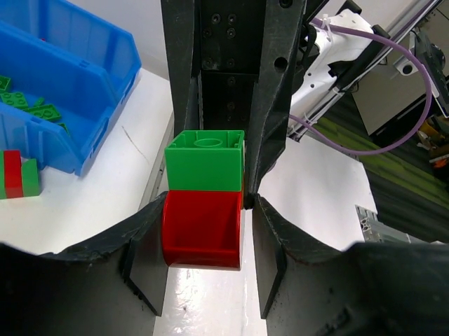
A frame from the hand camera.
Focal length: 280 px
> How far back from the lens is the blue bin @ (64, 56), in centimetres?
43.9 centimetres
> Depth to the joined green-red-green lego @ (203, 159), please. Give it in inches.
4.4 inches
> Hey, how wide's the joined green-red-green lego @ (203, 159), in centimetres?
3.1 centimetres
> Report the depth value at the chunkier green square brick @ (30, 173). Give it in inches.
15.5 inches
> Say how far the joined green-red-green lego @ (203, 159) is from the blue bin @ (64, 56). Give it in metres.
0.449 metres
